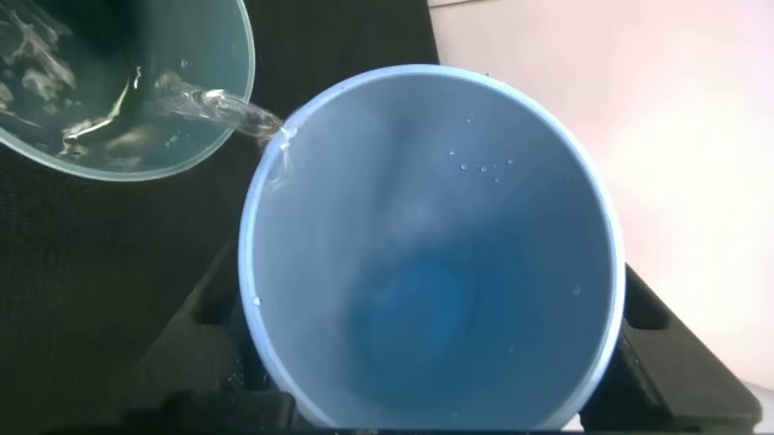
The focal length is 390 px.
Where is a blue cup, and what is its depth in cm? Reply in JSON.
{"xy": [437, 253], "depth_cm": 12.5}
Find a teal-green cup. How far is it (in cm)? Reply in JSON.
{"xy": [121, 83], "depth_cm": 17.1}
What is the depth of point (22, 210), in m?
0.164
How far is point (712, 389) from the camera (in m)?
0.066
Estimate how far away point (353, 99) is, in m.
0.083
